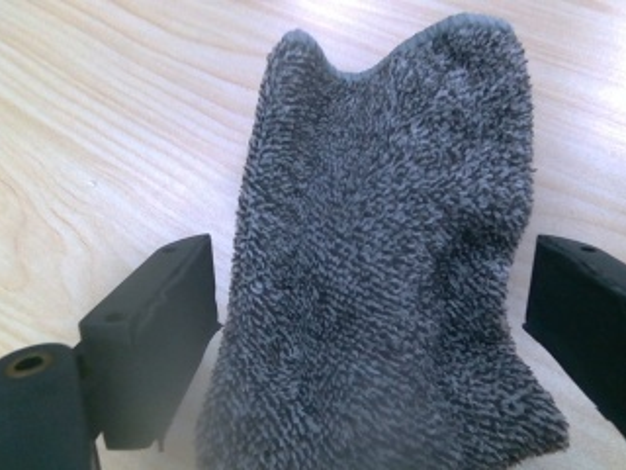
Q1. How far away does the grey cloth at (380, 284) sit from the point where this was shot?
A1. Depth: 10.5 centimeters.

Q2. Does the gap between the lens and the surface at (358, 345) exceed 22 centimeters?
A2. Nope.

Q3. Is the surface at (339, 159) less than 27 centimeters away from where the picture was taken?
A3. Yep.

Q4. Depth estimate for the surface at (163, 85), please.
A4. The camera is 20.3 centimeters from the surface at (163, 85).

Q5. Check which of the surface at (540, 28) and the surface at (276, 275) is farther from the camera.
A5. That's the surface at (540, 28).

